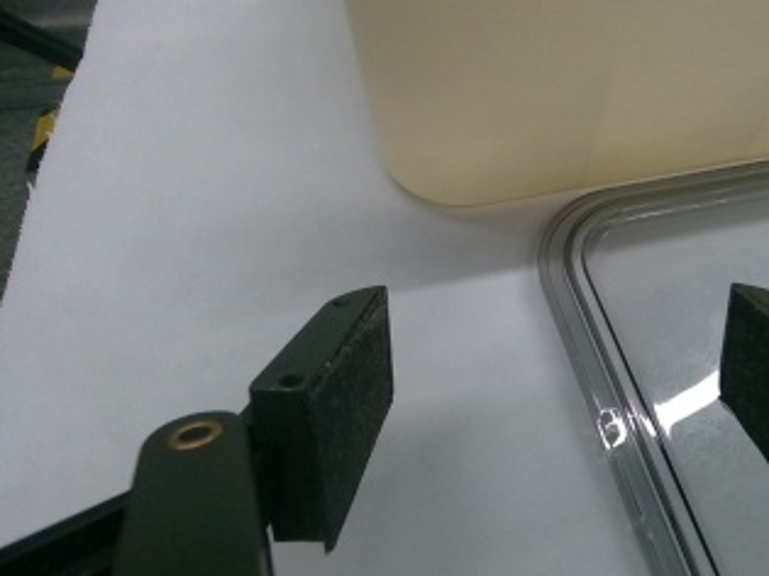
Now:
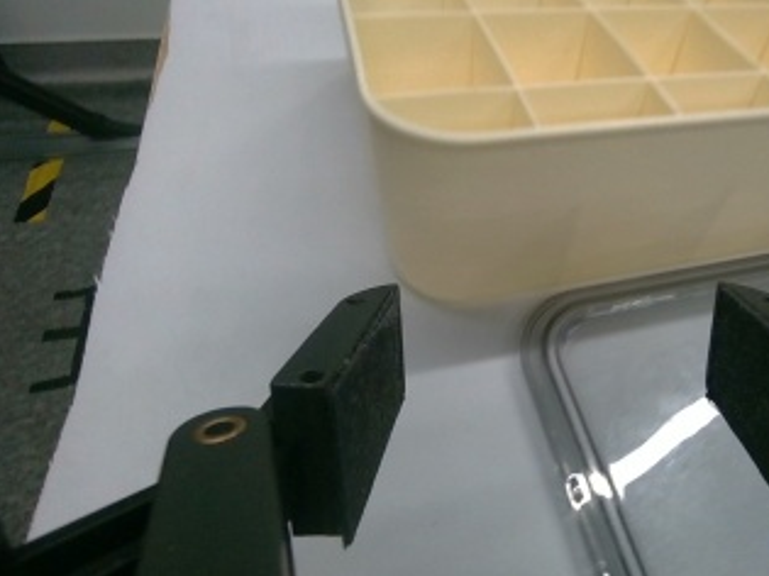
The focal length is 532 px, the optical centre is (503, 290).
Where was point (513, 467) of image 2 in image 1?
[531, 400]
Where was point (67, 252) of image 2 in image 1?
hidden
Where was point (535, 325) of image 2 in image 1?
[556, 232]
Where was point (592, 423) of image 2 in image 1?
[628, 347]
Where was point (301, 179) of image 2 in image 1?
[277, 72]
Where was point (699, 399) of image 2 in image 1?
hidden
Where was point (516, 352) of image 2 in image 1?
[533, 264]
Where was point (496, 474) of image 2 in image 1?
[510, 409]
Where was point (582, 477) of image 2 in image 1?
[617, 412]
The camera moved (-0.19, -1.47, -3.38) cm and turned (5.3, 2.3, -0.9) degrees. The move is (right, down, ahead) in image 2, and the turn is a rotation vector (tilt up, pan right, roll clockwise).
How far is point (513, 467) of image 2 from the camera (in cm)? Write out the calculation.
Match in image 1: (531, 400)
Lens distortion: small
Corrected for the turn = (531, 400) rotated by (-5.3, -2.3, 0.9) degrees = (508, 453)
Parallax in y = 453 - 467 = -14 px
Pixels from centre = 453 - 290 = 163 px
Depth = (focal length · move down - pixels from centre · move ahead) / parallax = (532 · (-1.47) - 163 · (-3.38)) / (-14) = (-782.04 - (-550.94)) / (-14) = -231.1 / (-14) = 16.5 cm
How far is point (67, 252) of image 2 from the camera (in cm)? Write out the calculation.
Match in image 1: hidden, so can't triangulate
Estimated depth ≈ 98.0 cm
